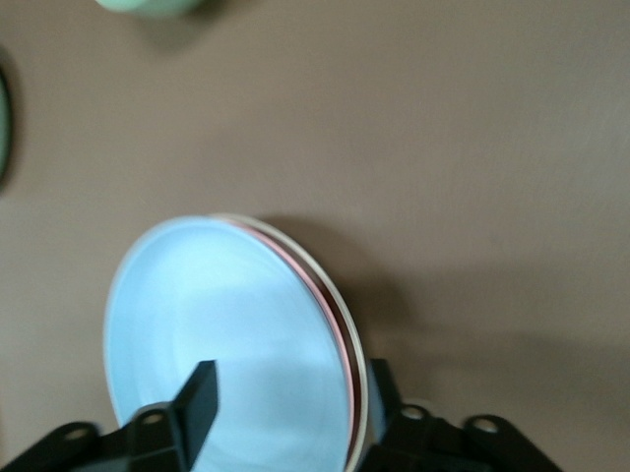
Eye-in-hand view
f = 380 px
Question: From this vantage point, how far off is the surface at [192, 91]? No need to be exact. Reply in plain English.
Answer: The distance from the camera to the surface at [192, 91] is 11 in.

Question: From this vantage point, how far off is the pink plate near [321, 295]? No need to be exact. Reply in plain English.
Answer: The distance from the camera to the pink plate near [321, 295] is 8 in.

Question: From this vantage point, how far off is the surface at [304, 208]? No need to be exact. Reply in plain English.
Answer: The distance from the camera to the surface at [304, 208] is 10 in.

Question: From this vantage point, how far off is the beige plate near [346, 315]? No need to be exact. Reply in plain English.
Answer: The distance from the camera to the beige plate near [346, 315] is 9 in.

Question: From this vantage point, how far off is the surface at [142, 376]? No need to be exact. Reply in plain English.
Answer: The distance from the camera to the surface at [142, 376] is 11 in.

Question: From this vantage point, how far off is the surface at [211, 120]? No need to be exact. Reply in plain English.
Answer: The distance from the camera to the surface at [211, 120] is 11 in.

